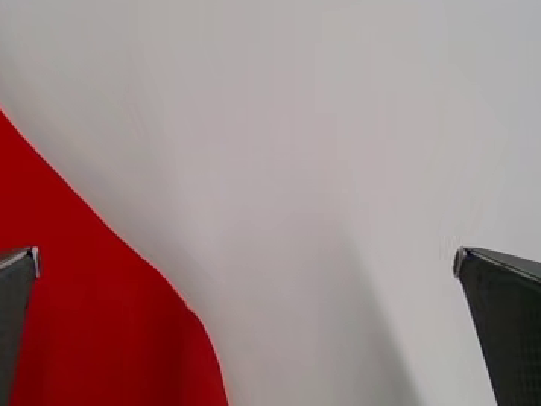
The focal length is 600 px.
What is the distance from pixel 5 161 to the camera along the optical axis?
14.6 cm

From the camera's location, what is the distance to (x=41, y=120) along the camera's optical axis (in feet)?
0.522

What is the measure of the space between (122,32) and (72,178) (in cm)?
5.4

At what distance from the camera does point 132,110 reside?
0.162 m

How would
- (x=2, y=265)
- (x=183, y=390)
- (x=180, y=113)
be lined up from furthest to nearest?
(x=180, y=113)
(x=183, y=390)
(x=2, y=265)

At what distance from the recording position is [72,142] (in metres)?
0.155

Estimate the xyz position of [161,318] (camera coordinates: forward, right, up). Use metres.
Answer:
(0.125, -0.023, -0.025)

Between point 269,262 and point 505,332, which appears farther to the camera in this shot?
point 269,262

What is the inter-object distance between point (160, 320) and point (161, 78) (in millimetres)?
74

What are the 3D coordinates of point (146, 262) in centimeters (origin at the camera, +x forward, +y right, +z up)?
(13.5, -2.8, -1.4)

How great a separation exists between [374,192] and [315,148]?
0.020m

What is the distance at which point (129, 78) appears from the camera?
0.551ft

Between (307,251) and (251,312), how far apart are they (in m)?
0.020

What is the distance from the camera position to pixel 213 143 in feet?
0.511

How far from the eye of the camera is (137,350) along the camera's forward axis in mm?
120

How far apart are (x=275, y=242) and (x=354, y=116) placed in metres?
0.044

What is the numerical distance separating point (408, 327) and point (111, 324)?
0.204ft

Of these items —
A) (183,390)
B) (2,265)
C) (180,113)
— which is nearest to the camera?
(2,265)

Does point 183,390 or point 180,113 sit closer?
point 183,390

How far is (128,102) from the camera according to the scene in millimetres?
163

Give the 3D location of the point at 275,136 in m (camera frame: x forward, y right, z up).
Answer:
(0.157, 0.001, 0.017)

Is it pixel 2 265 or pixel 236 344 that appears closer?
pixel 2 265

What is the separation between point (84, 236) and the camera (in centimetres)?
13.6
